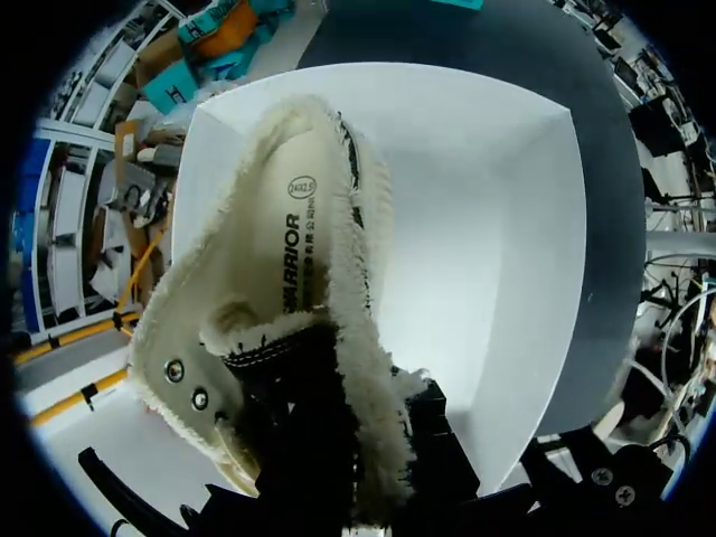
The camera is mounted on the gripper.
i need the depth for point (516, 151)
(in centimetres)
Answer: 18.7 centimetres.
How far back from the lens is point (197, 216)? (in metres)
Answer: 0.151 metres.
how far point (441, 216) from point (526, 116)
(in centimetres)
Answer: 14.2 centimetres.
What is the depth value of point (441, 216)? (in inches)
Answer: 9.5 inches.
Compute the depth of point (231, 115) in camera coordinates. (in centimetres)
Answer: 14.9 centimetres.
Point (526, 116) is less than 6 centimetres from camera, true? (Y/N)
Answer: N.
